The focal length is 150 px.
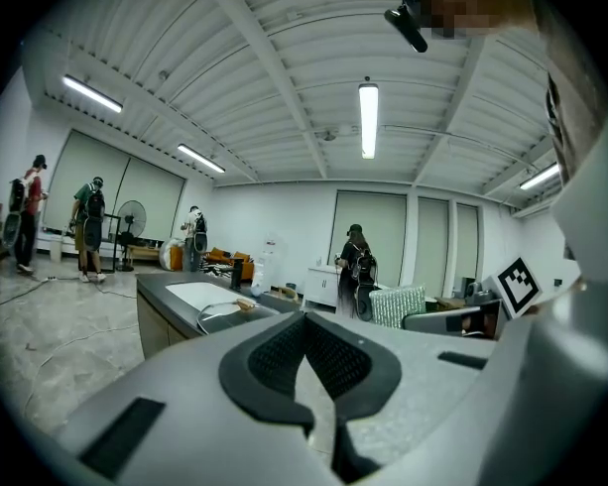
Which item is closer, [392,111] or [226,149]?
[392,111]

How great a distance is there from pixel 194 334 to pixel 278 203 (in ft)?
12.01

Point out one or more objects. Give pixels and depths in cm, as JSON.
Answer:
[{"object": "lid", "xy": [221, 312], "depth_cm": 49.2}]

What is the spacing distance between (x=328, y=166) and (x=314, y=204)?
3.098 feet

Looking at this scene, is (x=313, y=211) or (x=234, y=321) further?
(x=313, y=211)

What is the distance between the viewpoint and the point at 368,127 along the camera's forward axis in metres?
1.45

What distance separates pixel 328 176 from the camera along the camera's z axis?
3264 millimetres

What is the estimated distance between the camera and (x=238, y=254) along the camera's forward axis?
12.478 feet

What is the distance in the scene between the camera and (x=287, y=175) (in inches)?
141.72

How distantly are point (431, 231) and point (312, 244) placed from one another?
2679 mm

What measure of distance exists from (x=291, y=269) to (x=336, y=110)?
10.153ft

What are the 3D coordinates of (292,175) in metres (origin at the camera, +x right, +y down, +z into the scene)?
(-0.300, -1.711, 3.549)

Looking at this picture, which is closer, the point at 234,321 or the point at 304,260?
the point at 234,321

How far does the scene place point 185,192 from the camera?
11.796 ft

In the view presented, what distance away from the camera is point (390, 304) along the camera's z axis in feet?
0.66

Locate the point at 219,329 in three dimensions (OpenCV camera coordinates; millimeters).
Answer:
(-255, 264, 382)

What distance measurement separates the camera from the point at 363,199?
10.740 ft

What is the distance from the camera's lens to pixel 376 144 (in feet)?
6.90
